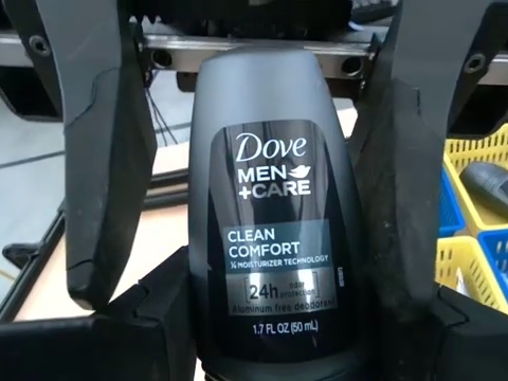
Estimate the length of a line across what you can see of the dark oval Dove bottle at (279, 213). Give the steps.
Actual size ≈ 4.0 cm
Edges: (188, 213), (358, 213)
Size in the image = 358 − 188 = 170 px
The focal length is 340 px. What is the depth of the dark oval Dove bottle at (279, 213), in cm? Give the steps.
Distance from the camera = focal length × actual size ÷ size in the image = 340 × 4.0 ÷ 170 = 8.0 cm
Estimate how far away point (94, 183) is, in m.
0.071
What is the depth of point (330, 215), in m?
0.077
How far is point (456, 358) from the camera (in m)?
0.060
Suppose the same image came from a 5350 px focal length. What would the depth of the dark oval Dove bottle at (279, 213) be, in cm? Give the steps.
Distance from the camera = focal length × actual size ÷ size in the image = 5350 × 4.0 ÷ 170 = 125.9 cm
